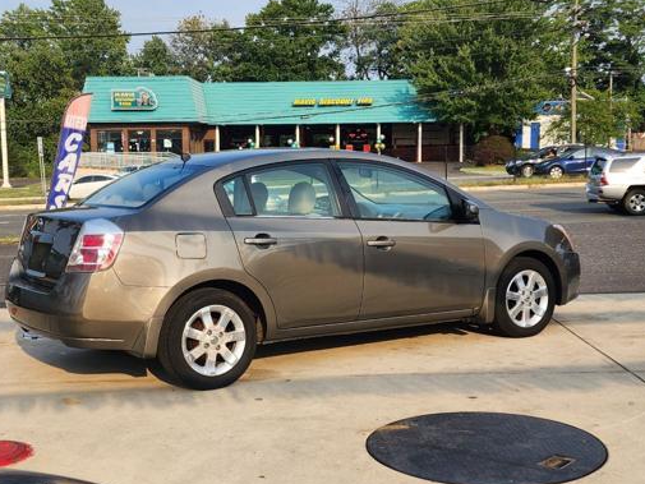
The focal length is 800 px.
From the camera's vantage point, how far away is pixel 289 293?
5.89 m

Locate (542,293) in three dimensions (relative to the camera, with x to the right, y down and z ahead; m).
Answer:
(1.91, 0.44, 7.05)

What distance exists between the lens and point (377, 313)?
20.6 ft

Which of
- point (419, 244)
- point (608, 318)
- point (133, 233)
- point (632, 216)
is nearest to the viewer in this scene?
point (133, 233)

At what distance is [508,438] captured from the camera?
4637 millimetres

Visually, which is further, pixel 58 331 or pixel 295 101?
pixel 295 101

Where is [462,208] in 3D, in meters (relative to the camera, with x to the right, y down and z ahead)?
(1.16, -0.28, 6.70)

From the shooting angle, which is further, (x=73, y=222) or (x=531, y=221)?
(x=531, y=221)

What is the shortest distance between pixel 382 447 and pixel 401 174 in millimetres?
2722

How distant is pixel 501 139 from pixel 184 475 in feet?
174

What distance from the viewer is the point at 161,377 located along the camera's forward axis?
19.6 feet

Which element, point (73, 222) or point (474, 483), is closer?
point (474, 483)

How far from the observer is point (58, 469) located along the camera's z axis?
13.8 feet

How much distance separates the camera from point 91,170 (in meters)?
46.5

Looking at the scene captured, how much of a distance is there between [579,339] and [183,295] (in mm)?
3519

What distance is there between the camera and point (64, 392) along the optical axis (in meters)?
5.61

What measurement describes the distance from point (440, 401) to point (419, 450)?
2.85ft

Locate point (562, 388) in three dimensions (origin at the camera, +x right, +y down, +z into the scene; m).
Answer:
(1.65, 1.01, 5.57)

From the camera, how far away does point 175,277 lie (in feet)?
17.8

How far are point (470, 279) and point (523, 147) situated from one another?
186 ft

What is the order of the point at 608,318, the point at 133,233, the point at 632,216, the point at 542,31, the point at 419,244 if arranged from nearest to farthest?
the point at 133,233 → the point at 419,244 → the point at 608,318 → the point at 632,216 → the point at 542,31

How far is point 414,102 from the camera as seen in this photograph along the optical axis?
59025 mm

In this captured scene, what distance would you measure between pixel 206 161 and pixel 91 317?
154 cm
